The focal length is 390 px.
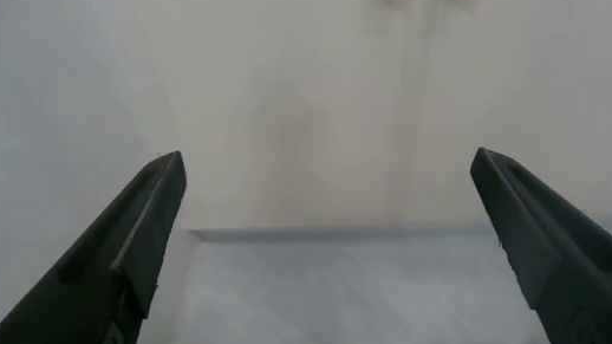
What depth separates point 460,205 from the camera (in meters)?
0.780

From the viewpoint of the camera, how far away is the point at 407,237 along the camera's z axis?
0.915m

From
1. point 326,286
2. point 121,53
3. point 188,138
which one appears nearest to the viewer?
point 121,53

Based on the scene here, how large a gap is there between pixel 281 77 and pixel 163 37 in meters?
0.171

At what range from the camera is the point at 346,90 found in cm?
59.1

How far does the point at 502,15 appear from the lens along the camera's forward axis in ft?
1.700

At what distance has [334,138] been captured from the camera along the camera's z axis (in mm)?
654

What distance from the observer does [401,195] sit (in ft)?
2.483

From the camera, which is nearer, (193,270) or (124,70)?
(124,70)

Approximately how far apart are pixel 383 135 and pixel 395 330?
0.387 metres

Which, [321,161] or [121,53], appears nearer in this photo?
[121,53]

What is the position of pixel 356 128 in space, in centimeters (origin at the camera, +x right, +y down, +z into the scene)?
(8.2, -7.2, 64.1)

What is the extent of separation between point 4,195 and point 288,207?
47.1 cm

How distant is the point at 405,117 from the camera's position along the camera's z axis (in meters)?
0.628

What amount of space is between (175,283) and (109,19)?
1.634 ft

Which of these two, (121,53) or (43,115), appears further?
(121,53)

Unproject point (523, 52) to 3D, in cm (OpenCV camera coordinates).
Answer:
(31.1, -17.0, 55.6)

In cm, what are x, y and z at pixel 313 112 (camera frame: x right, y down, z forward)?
(1.1, -9.4, 61.7)

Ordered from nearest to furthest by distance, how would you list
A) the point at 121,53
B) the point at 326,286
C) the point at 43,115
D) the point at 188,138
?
the point at 43,115, the point at 121,53, the point at 188,138, the point at 326,286

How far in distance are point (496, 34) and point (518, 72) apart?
7.8 centimetres

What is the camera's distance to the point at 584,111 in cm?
63.2

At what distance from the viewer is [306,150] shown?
2.202ft

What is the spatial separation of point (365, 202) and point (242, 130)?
0.288 meters
